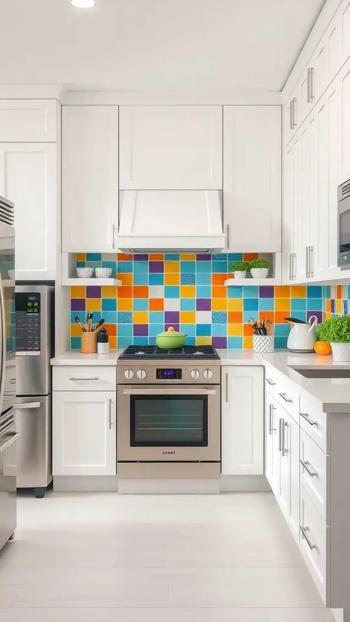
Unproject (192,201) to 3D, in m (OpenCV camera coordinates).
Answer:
(0.12, -0.75, 4.07)

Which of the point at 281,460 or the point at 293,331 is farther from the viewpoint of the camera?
the point at 293,331

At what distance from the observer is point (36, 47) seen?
334cm

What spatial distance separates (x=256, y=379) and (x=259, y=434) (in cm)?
36

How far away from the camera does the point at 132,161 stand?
409 centimetres

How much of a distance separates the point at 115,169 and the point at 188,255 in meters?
0.83

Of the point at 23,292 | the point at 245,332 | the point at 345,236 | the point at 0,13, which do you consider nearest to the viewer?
the point at 345,236

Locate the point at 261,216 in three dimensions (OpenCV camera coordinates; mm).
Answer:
(596, -647, 4097)

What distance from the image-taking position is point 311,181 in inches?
127

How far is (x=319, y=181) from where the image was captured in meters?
3.03

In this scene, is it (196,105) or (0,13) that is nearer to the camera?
(0,13)

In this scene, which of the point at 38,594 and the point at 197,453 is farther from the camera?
the point at 197,453

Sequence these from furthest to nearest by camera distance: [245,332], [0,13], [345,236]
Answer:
[245,332]
[0,13]
[345,236]

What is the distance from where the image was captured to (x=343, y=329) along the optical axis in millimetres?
3282

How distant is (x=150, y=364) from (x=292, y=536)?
1.33 metres

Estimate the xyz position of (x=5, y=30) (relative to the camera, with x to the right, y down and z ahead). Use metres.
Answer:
(-0.88, -1.46, 3.10)

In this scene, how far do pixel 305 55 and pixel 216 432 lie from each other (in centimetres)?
230

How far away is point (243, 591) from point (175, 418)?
4.58ft

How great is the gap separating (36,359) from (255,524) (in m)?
1.66

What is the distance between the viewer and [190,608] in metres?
2.45

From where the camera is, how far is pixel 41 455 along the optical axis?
379cm

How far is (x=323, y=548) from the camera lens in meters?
2.15

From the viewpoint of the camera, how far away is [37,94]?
3946 millimetres
